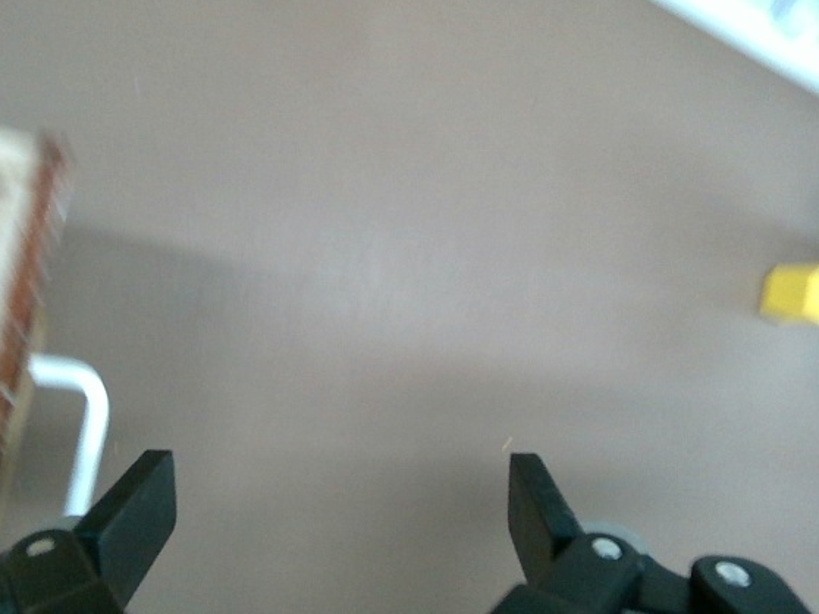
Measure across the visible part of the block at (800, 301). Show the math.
Physical size ≈ 6.2 cm
Opposite edges: (798, 322), (805, 265)
Size in pixels = √((805 - 798)² + (322 - 265)²) = 57 px
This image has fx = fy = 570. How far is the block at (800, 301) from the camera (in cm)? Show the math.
Distance from the camera = focal length × physical size / size in pixels = 570 × 6.2 / 57 = 62.0 cm
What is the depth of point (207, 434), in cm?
38.0
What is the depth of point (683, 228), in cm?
59.3
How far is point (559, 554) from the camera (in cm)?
11.1
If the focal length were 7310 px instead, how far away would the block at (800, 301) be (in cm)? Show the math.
Distance from the camera = focal length × physical size / size in pixels = 7310 × 6.2 / 57 = 795.1 cm
